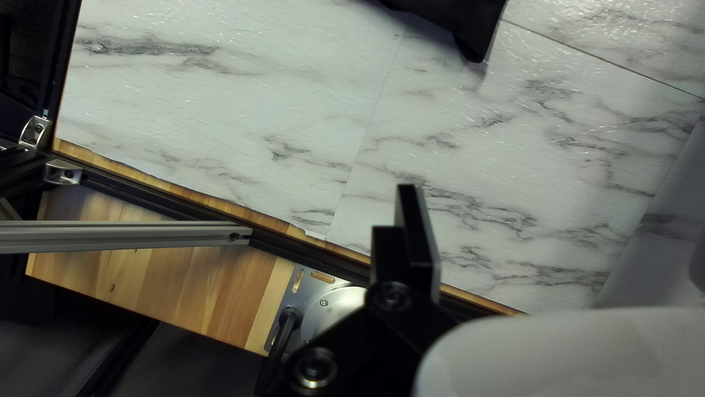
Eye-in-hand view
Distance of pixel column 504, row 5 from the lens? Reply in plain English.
About 48.5 cm.
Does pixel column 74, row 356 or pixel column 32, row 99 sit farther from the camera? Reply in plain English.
Pixel column 32, row 99 is the more distant one.
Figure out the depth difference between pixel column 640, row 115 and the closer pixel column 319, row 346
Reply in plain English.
Just about 42.0 cm.
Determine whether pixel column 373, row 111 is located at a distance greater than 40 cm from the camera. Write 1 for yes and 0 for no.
1
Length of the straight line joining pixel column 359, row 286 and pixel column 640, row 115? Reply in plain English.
I'd say 34.0 cm.
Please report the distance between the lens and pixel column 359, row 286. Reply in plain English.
Estimated at 57.4 cm.
